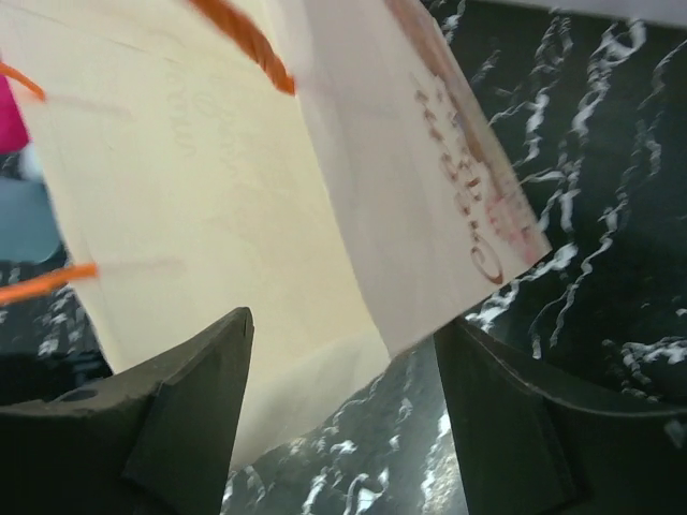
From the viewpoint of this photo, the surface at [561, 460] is 63 mm away.
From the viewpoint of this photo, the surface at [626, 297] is 309 mm away.
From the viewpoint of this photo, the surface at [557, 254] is 327 mm away.
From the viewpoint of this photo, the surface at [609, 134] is 317 mm away.
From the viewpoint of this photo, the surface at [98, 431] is 57 mm away.
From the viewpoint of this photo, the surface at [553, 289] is 328 mm away.
